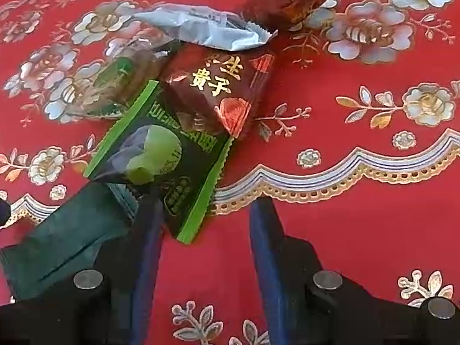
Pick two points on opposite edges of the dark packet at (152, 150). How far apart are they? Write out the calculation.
Real span ~ 6.0 cm
Edges: (114, 124), (213, 192)
Apparent span = sqrt((213 - 114)**2 + (192 - 124)**2) = 120 px
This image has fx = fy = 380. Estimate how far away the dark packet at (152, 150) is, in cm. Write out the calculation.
Distance = focal length * real span / apparent span = 380 * 6.0 / 120 = 19.0 cm
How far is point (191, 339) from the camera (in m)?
0.153
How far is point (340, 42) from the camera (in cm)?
22.4
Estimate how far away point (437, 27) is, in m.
0.207
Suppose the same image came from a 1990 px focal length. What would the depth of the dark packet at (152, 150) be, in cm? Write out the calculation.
Distance = focal length * real span / apparent span = 1990 * 6.0 / 120 = 99.5 cm
